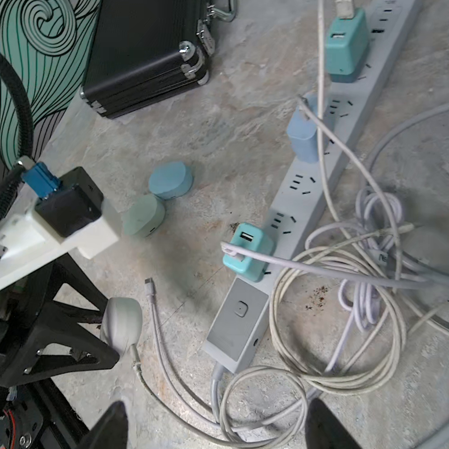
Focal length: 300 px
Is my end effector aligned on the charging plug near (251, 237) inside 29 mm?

No

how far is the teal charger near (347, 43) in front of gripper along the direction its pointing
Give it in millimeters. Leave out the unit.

263

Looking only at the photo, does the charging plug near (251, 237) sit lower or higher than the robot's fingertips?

Higher

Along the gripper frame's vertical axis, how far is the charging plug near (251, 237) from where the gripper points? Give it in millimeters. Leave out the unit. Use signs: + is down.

27

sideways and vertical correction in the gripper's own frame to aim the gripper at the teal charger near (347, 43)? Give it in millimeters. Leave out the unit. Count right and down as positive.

(123, -116)

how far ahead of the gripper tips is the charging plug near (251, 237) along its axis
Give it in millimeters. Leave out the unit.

179

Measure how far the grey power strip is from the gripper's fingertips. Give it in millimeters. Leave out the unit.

201

